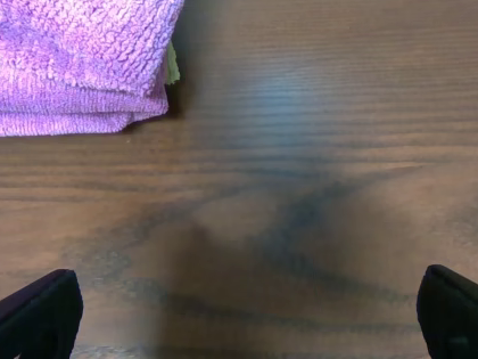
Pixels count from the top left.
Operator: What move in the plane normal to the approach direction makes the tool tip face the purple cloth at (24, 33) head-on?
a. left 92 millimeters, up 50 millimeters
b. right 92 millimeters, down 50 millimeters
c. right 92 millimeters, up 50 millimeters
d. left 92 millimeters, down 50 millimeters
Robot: a
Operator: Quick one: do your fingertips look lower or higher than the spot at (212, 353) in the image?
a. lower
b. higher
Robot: b
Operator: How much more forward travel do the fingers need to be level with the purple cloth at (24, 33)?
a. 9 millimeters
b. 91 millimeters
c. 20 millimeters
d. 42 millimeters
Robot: b
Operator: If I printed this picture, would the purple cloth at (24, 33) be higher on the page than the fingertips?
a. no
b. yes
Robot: b
